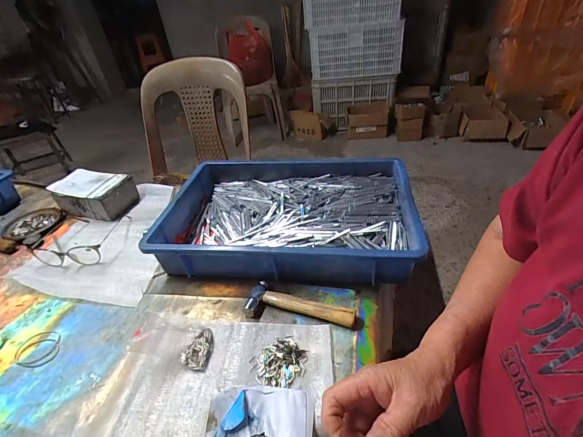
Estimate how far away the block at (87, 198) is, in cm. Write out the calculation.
Endpoints: (46, 187), (139, 199)
Physical span ≈ 21.7 cm
Span in the image = √((139 − 46)² + (199 − 187)²) = 94 px
Focal length ≈ 320 px
Depth = focal length × physical span ÷ span in the image = 320 × 21.7 ÷ 94 = 73.9 cm
